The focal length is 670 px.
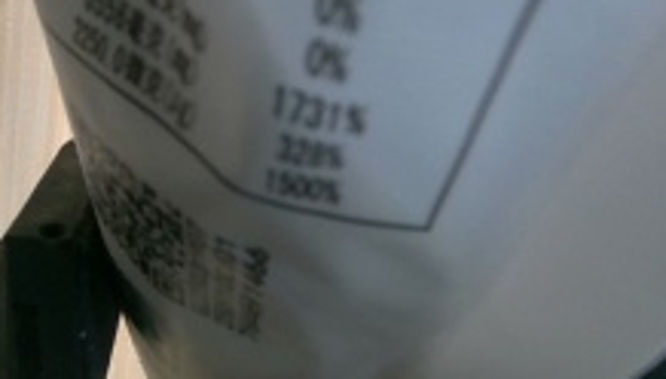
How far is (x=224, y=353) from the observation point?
0.072 metres

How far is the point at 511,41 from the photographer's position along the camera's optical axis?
4.5cm

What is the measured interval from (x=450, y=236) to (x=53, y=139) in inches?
7.26

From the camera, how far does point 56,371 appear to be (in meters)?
0.080

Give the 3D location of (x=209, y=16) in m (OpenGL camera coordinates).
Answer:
(-0.009, 0.012, -0.046)

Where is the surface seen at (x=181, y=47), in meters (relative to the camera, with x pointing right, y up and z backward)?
(-0.011, 0.011, -0.049)

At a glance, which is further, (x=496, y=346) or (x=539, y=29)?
(x=496, y=346)

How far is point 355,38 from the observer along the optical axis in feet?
0.147

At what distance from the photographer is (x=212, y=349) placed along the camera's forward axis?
73 mm

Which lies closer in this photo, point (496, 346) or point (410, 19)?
point (410, 19)

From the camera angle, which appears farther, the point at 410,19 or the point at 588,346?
the point at 588,346

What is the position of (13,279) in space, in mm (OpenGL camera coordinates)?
(-38, -11, -76)

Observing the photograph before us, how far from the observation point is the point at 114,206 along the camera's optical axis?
0.067 metres

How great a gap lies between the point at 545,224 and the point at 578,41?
1.6 centimetres

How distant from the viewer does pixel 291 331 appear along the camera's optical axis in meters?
0.066

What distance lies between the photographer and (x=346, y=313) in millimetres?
63

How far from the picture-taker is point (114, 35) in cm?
5.1

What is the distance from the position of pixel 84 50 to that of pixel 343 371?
4.1 centimetres

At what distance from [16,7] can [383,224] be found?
0.164 metres

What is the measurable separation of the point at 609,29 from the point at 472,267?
0.022 meters
